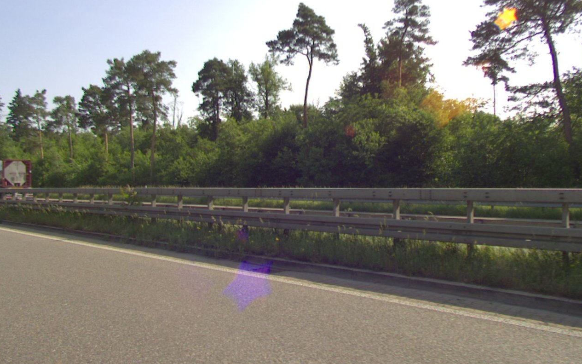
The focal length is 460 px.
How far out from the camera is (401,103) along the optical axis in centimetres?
4158

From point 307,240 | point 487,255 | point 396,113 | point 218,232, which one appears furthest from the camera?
point 396,113

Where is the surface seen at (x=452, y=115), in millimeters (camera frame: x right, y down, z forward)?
(13929, -5604, 39569)

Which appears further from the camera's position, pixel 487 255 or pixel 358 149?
pixel 358 149

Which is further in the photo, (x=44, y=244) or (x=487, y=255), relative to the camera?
(x=44, y=244)

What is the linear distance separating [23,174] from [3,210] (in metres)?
27.1

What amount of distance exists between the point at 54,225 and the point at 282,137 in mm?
30775

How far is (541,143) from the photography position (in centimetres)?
3195

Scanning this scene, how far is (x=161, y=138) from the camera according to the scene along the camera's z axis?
7981cm

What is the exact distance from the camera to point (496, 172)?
101 ft

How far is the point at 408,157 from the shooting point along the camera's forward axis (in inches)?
1418

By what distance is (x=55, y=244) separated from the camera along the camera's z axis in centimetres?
1161

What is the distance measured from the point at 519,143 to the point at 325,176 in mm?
15023

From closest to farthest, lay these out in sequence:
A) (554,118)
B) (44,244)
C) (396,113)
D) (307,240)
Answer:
(307,240), (44,244), (554,118), (396,113)

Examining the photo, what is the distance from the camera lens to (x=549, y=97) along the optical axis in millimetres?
32336

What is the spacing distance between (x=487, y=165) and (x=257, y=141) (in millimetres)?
21155

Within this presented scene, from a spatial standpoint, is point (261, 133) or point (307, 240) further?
point (261, 133)

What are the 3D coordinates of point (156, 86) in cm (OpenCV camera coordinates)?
(-1716, -1189, 5857)

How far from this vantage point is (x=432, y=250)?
23.1 ft

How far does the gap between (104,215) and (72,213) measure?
2.06m

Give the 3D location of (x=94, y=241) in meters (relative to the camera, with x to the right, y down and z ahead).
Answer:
(-5.28, 1.55, 12.37)

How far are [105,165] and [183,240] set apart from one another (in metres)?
67.5

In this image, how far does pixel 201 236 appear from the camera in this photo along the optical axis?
10436 mm
